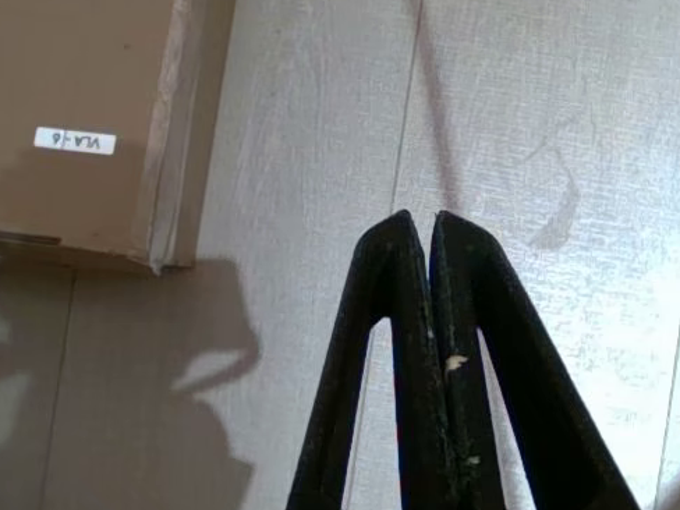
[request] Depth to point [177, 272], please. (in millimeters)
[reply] About 653 millimeters.
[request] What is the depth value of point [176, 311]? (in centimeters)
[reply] About 65.2 centimeters.
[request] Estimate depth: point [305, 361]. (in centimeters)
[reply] About 64.8 centimeters.
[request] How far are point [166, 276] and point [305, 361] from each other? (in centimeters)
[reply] About 11.8 centimeters.
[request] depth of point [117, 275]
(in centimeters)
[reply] About 65.2 centimeters.
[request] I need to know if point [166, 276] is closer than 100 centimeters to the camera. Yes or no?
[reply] Yes.
